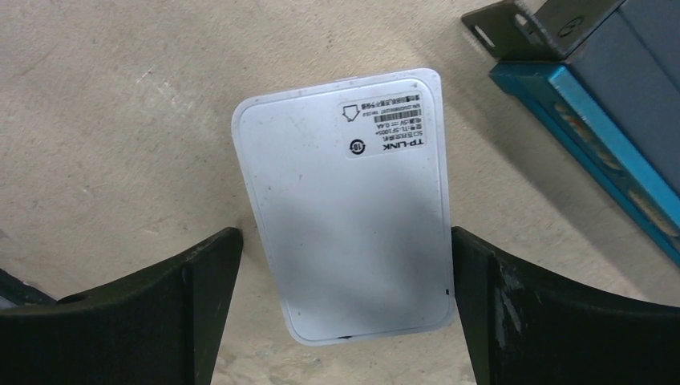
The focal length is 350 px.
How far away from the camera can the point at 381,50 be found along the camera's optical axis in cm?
12.5

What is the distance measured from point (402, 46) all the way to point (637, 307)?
10.2cm

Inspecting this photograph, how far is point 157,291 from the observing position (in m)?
0.085

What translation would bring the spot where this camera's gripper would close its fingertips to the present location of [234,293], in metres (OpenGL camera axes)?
(-0.051, -0.019, -0.017)

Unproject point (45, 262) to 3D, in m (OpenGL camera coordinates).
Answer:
(-0.140, -0.030, -0.160)

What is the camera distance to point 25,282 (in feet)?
0.539

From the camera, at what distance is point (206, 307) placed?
11.4 cm

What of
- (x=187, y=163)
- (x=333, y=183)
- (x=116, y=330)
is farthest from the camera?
(x=187, y=163)

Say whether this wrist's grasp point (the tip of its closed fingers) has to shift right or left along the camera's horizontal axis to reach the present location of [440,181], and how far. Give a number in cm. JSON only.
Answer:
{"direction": "right", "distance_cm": 3.4}

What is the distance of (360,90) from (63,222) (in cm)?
14.3

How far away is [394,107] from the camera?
11.0 cm

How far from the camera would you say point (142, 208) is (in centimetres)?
14.9

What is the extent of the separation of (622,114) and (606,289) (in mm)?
109

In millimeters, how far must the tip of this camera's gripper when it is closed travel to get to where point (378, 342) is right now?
58

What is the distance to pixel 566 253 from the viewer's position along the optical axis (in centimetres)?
15.5

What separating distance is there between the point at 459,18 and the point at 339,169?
0.068 meters

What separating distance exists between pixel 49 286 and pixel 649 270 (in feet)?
0.927

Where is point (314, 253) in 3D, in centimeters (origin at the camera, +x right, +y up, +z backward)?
(-1.2, -2.1, -12.9)

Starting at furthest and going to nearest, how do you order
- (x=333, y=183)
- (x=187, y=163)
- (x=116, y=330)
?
(x=187, y=163) → (x=333, y=183) → (x=116, y=330)

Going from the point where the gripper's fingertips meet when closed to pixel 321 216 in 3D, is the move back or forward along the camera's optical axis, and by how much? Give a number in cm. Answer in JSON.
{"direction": "back", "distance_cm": 2.5}

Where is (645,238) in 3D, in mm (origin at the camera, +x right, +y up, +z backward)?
(132, -18, -152)

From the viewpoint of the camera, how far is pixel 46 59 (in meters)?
0.127

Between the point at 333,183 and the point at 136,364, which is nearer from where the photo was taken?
the point at 136,364

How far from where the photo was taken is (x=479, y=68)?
0.418 feet

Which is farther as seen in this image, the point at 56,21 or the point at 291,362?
the point at 291,362

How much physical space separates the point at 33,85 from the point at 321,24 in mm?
112

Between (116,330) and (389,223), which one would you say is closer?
(116,330)
